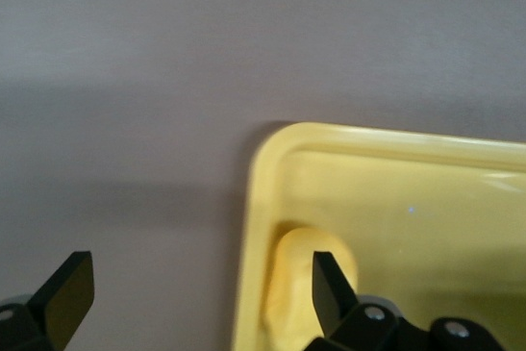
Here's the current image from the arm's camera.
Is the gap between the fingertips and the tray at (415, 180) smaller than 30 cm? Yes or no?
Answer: yes
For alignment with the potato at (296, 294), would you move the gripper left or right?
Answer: right
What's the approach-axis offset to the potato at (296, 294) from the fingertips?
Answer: 0.090 m
